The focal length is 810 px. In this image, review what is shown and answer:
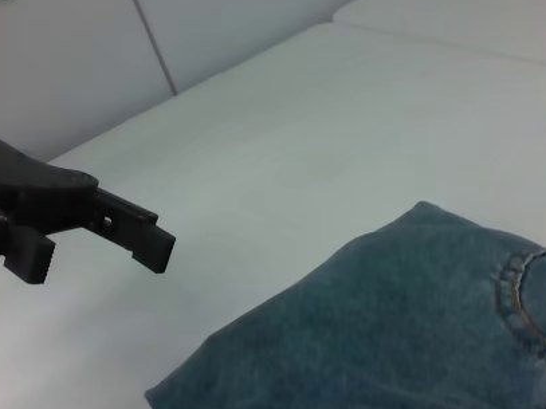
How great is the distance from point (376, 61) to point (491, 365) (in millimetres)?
458

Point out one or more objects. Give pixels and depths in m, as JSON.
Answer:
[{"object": "shorts", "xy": [409, 360], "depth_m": 0.412}]

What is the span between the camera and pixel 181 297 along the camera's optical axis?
1.807 ft

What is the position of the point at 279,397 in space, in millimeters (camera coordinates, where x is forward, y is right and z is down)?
(421, 3, 99)

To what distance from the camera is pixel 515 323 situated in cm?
41.4

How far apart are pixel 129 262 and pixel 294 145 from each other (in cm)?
17.8

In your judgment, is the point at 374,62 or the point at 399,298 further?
the point at 374,62

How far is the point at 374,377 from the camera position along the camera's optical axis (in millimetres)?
402

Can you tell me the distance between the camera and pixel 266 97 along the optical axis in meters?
0.820

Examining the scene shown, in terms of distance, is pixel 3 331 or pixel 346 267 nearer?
pixel 346 267

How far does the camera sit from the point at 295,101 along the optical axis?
78.2 cm

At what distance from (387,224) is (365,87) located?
263 mm

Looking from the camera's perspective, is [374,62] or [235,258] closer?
[235,258]

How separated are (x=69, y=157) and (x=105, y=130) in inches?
2.21

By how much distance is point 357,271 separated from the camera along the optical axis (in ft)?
1.580

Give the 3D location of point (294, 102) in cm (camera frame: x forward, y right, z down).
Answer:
(78.0, 2.1, -9.8)

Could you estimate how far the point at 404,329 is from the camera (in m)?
0.434

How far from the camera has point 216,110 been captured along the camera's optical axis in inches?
32.89
